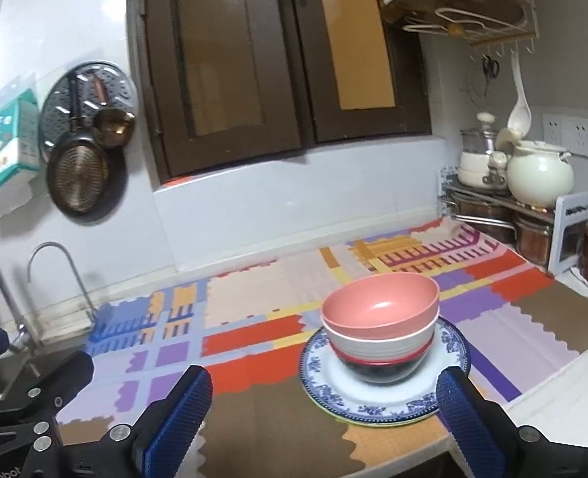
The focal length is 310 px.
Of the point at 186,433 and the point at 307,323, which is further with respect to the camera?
the point at 307,323

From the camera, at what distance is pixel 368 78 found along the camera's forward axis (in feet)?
2.448

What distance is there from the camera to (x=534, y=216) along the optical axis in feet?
1.535

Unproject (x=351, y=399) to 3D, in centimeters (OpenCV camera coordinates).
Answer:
(6.2, 17.5, 30.3)

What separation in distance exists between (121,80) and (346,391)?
73.6 centimetres

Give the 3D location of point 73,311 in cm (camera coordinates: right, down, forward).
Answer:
(-60.8, 17.0, 67.2)

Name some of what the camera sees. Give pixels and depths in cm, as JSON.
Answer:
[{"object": "pink bowl", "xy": [379, 308], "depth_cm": 34.7}]

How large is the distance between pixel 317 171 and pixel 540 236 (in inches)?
20.48

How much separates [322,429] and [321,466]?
50 mm

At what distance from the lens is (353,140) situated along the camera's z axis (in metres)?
0.776

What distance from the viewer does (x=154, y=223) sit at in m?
0.677

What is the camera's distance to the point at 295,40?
0.669 metres

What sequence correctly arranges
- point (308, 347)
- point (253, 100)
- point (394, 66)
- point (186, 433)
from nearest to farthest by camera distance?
point (186, 433), point (308, 347), point (253, 100), point (394, 66)

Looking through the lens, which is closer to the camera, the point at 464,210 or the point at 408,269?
the point at 408,269

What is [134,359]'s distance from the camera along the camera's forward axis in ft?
1.569

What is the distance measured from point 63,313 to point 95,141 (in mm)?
472

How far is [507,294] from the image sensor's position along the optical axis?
445mm

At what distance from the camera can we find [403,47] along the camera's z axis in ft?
2.356
